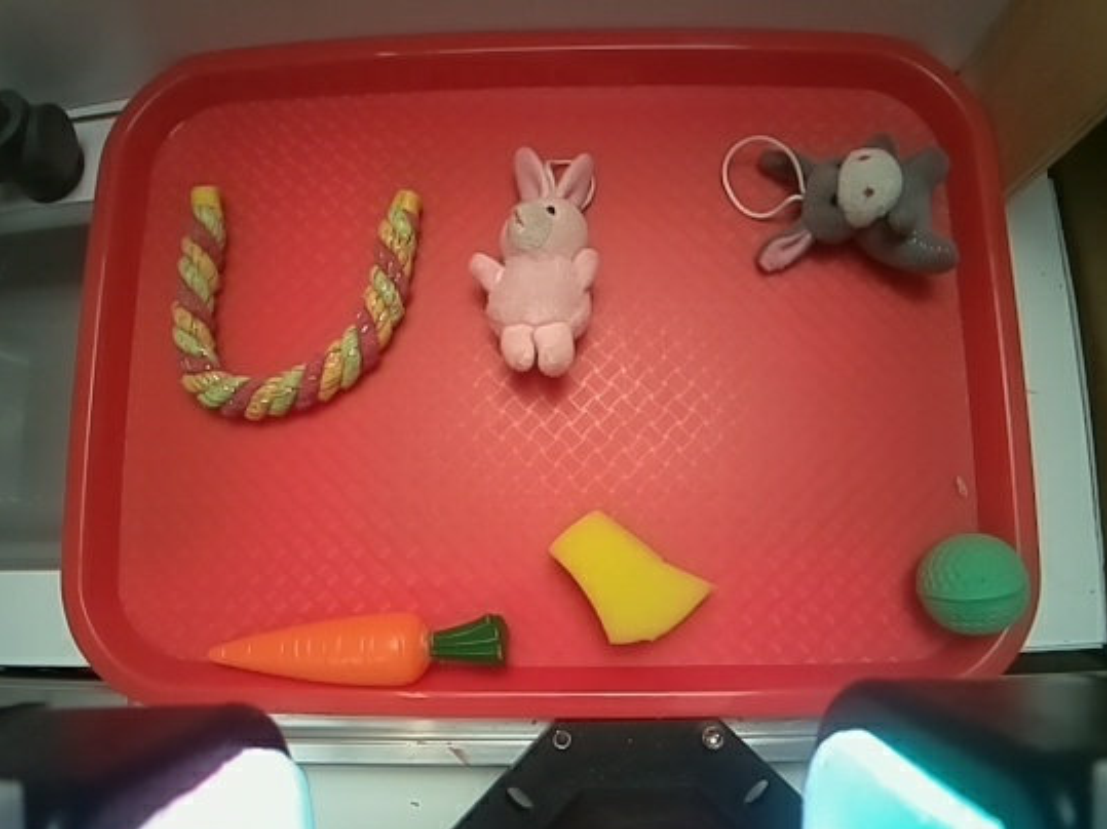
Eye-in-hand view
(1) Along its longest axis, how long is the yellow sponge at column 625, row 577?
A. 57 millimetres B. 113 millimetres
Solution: A.
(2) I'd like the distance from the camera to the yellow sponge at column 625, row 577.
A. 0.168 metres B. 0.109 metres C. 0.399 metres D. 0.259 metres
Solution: D.
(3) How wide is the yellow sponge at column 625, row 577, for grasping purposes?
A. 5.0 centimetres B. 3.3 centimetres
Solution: B.
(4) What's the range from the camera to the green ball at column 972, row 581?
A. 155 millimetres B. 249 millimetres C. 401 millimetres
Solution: B.
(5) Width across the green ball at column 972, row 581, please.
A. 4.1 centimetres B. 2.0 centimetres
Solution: A.
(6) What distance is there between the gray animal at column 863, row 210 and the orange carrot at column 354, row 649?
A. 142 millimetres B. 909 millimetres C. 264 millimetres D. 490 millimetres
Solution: C.
